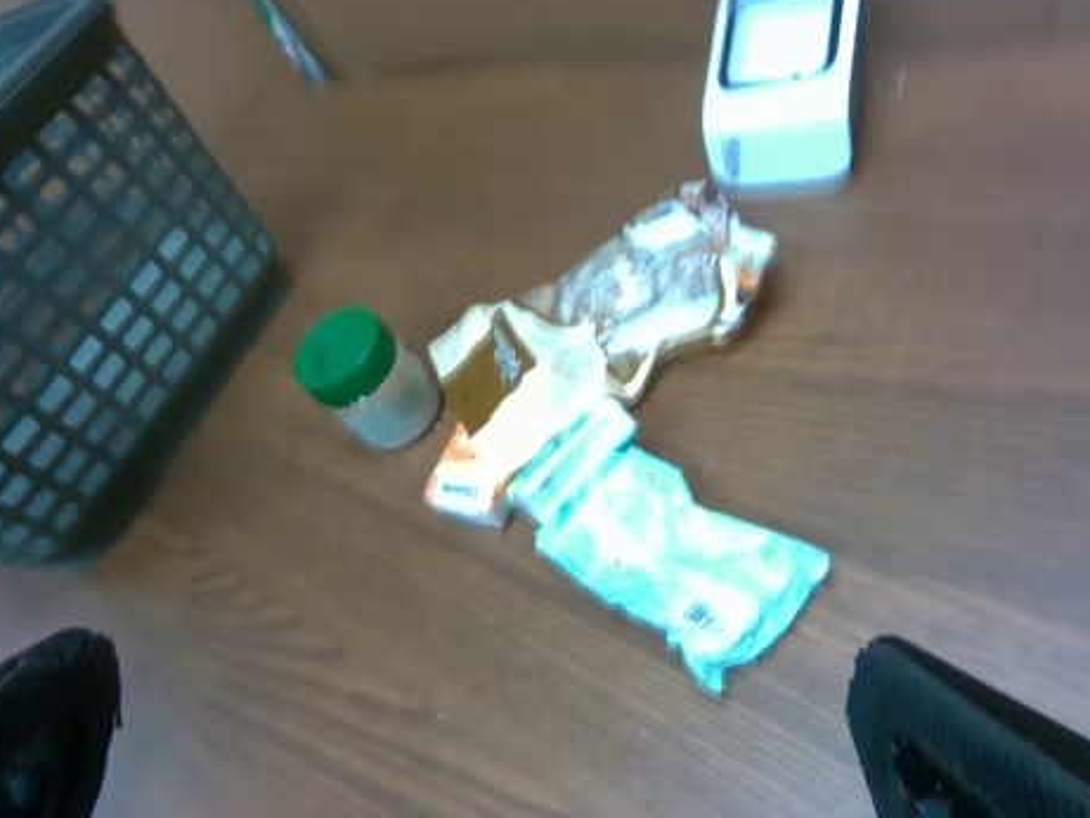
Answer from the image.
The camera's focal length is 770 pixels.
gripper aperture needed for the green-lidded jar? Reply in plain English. About 60 mm.
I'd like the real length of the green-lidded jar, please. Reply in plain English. Maybe 98 mm.
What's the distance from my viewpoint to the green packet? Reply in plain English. It's roughly 355 mm from the lens.
